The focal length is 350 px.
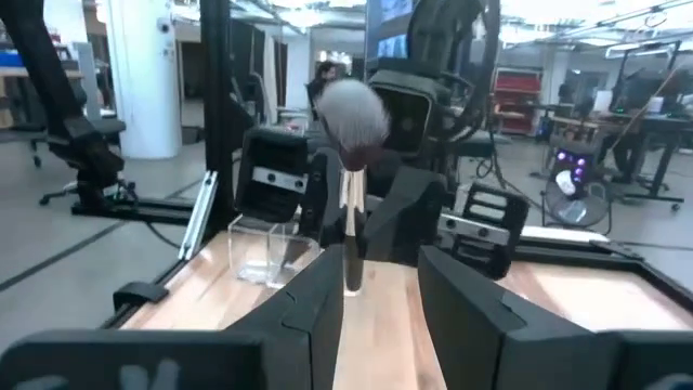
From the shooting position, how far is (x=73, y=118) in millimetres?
577

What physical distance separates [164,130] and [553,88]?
15.658 feet

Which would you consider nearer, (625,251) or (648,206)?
(625,251)

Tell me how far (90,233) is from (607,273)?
274.3 cm

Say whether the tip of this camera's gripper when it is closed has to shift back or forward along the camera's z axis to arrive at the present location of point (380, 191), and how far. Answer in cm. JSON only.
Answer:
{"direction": "forward", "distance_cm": 9.4}

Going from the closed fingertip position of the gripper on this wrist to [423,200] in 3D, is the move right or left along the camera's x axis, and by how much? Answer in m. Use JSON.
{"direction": "right", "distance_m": 0.033}

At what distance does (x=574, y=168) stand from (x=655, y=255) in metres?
1.040

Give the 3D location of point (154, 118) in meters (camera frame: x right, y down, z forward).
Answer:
(-2.092, -0.850, 3.785)

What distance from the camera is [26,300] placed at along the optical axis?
1.634 meters

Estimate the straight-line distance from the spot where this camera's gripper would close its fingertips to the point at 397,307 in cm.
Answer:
36.6

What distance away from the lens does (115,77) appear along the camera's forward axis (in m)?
3.593

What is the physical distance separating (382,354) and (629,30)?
17.530ft

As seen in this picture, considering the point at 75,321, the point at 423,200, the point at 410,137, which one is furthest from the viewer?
the point at 75,321

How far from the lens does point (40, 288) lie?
5.670ft

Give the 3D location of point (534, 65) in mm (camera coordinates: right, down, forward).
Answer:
(2461, -1735, 4607)

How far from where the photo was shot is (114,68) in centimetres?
357.3

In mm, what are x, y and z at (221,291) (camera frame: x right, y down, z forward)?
(-162, 122, 451)

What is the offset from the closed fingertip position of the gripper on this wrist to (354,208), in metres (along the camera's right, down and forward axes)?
(-0.007, -0.013, 0.063)

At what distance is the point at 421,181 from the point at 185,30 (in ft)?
14.818

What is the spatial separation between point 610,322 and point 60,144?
0.857 m

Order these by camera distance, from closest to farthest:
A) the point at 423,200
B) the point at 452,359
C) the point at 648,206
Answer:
the point at 452,359, the point at 423,200, the point at 648,206

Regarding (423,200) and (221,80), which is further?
(221,80)

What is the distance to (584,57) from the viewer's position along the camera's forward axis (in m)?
4.278

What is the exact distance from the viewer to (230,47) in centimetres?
53.6

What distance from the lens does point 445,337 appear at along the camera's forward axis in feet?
0.274

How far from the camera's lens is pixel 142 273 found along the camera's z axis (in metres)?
1.921

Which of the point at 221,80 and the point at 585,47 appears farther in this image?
the point at 585,47
